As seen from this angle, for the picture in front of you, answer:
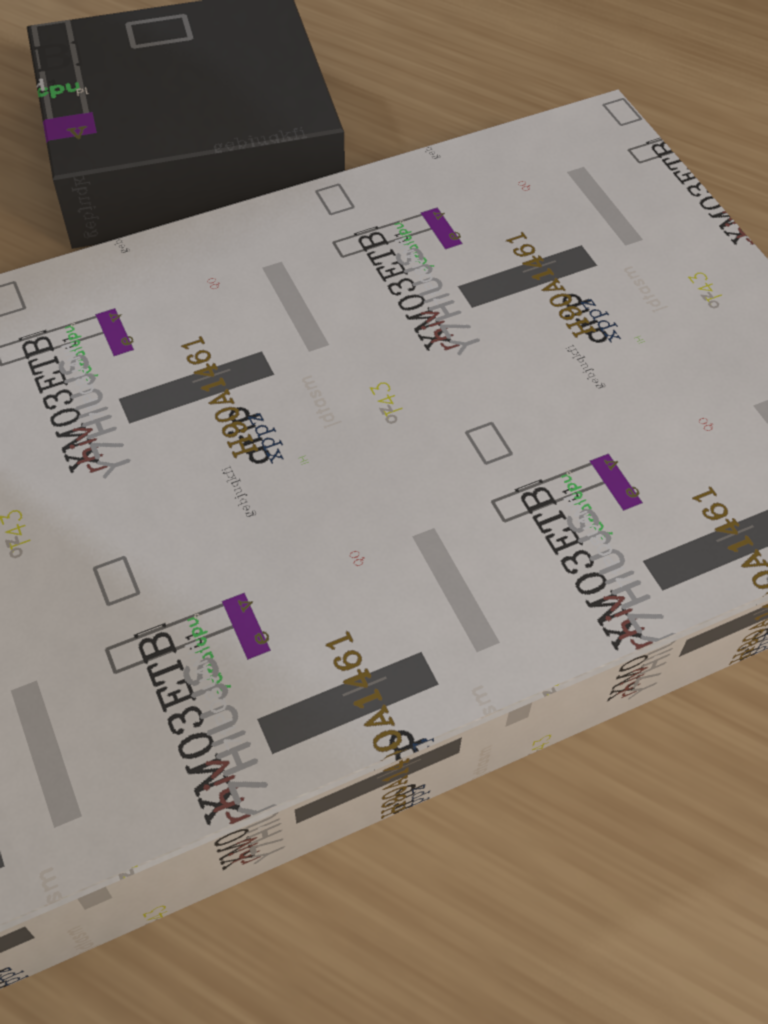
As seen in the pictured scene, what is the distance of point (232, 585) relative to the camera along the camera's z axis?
0.260 metres

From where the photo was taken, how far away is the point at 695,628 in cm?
25.7

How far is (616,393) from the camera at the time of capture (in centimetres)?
29.1

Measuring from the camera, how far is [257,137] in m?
0.348

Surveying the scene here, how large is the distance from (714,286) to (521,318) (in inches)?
2.04

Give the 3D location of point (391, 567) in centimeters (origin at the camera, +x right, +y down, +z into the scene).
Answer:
(0.2, 1.2, 26.3)

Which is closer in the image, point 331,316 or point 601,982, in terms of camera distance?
point 601,982

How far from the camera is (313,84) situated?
1.185 ft

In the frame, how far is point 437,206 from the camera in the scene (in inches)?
12.85

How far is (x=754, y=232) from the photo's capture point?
0.368 meters

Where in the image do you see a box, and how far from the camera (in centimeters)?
[180,112], 35.3 centimeters

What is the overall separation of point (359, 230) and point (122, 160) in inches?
2.94

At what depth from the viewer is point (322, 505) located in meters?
0.272

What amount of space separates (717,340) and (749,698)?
88 mm

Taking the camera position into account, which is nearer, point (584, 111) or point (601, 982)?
point (601, 982)

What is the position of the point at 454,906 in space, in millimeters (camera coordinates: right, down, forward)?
(15, 83, 255)

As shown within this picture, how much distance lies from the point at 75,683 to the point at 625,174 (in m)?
0.203

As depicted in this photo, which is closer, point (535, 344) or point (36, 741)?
point (36, 741)
